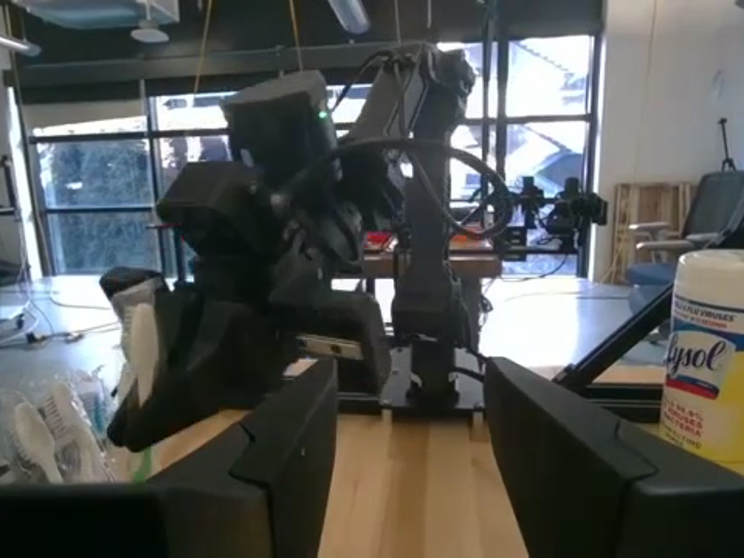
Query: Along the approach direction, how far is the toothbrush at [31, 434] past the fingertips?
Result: 12.5 cm
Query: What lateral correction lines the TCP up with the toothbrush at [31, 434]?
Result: 19.2 cm to the left
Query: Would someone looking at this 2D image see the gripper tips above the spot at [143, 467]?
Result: yes
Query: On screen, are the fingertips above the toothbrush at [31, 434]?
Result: yes
